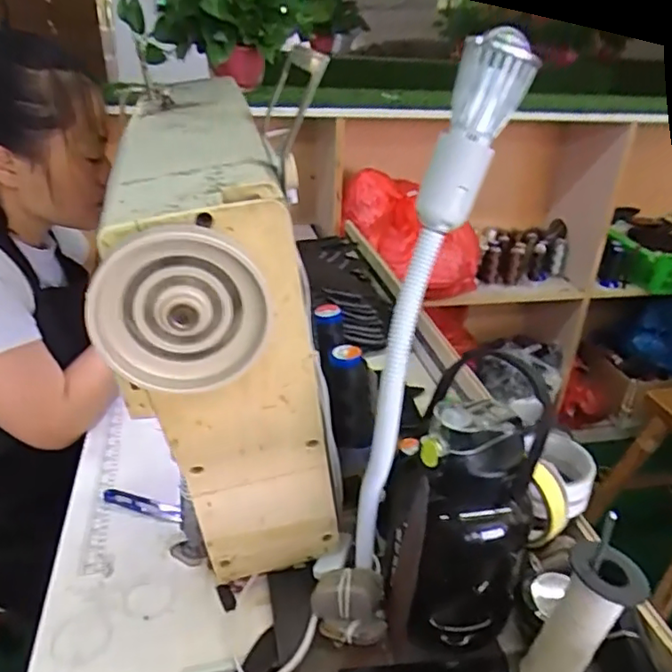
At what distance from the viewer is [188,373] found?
0.40 metres

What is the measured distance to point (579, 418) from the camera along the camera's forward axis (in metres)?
2.21

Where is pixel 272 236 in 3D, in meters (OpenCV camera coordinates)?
(-0.045, -0.070, 0.408)

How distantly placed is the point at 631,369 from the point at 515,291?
2.045ft

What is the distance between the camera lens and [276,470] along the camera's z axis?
541mm

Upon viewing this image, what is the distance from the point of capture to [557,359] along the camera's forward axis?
198.8 cm

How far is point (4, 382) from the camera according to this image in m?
0.74

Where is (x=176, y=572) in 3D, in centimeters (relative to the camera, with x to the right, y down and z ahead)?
(-16.8, 24.9, 61.2)

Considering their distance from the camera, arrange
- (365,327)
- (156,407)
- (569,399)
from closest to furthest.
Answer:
(156,407)
(365,327)
(569,399)

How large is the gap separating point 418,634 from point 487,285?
1.50 m

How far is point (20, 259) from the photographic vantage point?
0.74 m

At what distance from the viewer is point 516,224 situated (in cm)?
234.3

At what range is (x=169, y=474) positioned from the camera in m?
0.75

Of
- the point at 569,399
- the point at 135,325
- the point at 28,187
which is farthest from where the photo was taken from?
the point at 569,399

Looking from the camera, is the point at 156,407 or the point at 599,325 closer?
the point at 156,407

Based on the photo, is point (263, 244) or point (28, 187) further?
point (28, 187)

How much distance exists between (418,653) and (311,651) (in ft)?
0.32

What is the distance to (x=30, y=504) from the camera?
0.80 metres

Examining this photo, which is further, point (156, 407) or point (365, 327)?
point (365, 327)

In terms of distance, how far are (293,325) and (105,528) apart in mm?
402

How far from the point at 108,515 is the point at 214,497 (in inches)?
8.53

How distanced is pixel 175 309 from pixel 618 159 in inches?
70.43

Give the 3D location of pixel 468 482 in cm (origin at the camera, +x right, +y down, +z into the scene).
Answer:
(10.5, 11.7, 46.4)
